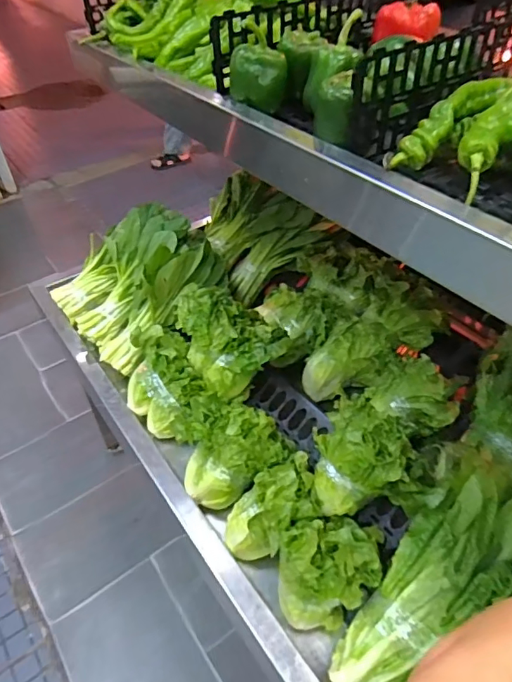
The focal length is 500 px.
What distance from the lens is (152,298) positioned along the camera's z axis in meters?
0.976

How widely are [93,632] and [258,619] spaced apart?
34.61 inches

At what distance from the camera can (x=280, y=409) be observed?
88.2 cm

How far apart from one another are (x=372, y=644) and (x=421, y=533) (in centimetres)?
15.1

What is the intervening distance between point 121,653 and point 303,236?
1.149 meters

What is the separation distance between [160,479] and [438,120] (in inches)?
25.71

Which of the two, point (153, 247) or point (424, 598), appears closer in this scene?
point (424, 598)

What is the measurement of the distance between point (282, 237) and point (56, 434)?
112.3 centimetres

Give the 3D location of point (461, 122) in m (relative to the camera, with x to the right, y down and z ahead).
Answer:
(0.212, -0.225, 0.517)

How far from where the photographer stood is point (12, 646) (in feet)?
4.256

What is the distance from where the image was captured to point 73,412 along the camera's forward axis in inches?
71.72

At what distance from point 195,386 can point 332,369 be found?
0.262 m

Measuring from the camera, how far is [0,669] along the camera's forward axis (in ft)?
4.142

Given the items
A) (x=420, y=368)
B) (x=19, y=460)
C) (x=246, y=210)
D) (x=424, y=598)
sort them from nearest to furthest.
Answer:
1. (x=424, y=598)
2. (x=420, y=368)
3. (x=246, y=210)
4. (x=19, y=460)

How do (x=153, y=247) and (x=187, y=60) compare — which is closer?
(x=187, y=60)

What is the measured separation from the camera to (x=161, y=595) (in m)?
1.390

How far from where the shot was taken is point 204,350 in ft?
2.949

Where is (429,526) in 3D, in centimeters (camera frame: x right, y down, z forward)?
(22.7, 24.4, 65.9)

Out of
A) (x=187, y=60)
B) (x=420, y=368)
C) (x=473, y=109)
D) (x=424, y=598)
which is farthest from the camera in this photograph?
(x=420, y=368)

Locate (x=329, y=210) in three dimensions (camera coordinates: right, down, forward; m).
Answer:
(0.081, -0.144, 0.556)

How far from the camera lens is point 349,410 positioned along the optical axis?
2.307ft

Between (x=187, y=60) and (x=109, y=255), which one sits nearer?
(x=187, y=60)

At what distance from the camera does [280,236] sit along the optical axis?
3.920 ft
